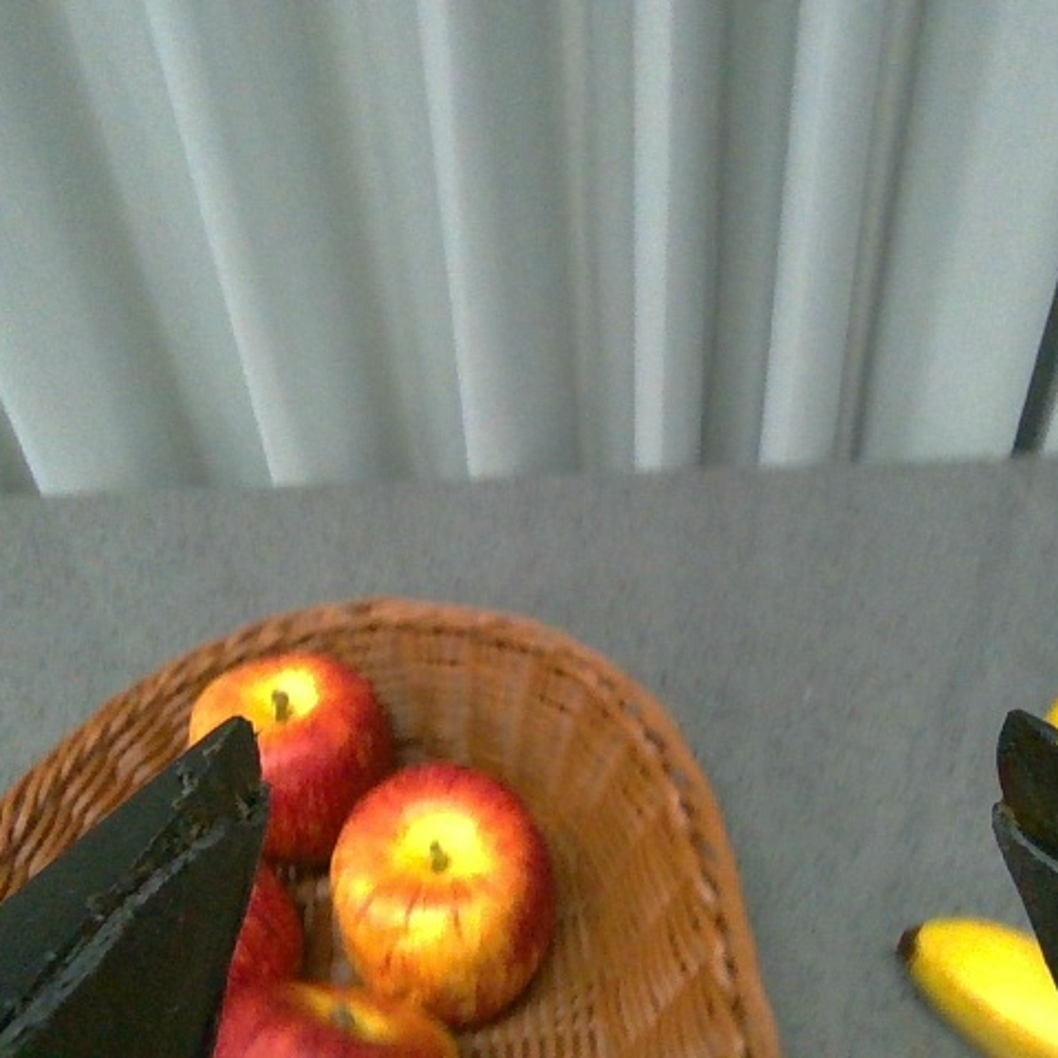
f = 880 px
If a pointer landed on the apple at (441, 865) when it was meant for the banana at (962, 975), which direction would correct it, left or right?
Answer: right
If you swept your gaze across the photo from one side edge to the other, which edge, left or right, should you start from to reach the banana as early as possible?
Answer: right
